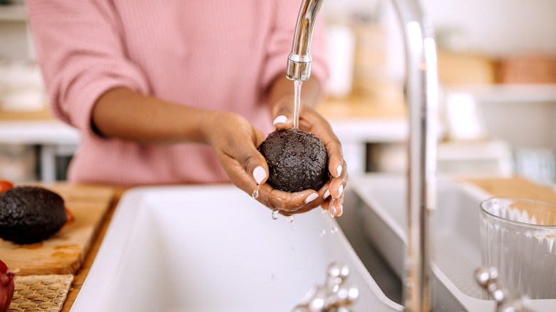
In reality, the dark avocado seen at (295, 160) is 7.2 cm wide.
